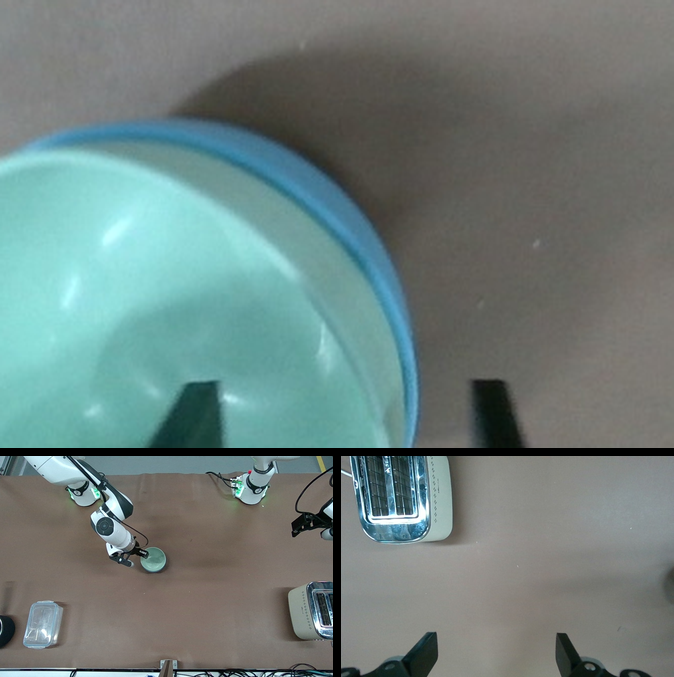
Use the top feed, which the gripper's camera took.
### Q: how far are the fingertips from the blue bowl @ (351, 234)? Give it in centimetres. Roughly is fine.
4

